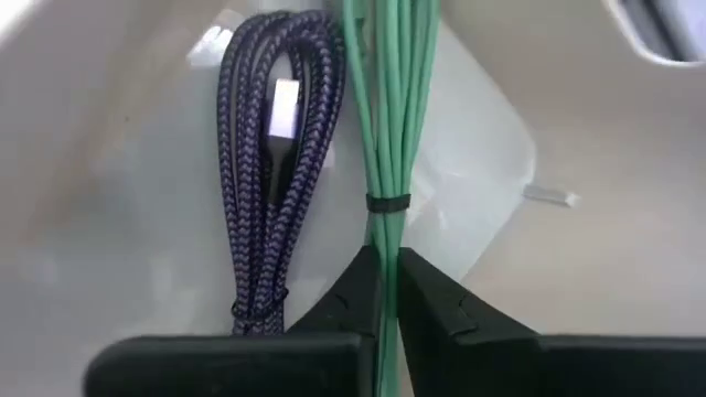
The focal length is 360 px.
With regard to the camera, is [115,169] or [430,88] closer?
[115,169]

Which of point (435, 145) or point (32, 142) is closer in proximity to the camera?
point (32, 142)

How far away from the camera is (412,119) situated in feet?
0.332

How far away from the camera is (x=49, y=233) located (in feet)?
0.331

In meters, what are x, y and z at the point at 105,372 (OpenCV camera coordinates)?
(-0.025, 0.017, 0.036)

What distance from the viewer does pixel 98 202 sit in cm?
10.4

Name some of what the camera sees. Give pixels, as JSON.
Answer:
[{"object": "dark blue braided cable", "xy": [270, 165]}]

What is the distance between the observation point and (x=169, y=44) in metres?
0.102

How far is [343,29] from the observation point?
0.342ft

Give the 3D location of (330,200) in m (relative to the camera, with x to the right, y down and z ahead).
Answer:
(-0.008, 0.000, 0.125)

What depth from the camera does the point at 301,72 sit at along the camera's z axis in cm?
11.0

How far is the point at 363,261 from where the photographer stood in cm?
9.3

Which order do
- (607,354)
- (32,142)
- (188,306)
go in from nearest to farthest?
(607,354) → (32,142) → (188,306)

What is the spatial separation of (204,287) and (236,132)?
5.1cm

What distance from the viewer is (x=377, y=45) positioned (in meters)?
0.097

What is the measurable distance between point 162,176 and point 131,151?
0.011 metres

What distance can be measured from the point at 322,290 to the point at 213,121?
68 mm

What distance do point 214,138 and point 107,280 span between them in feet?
0.179
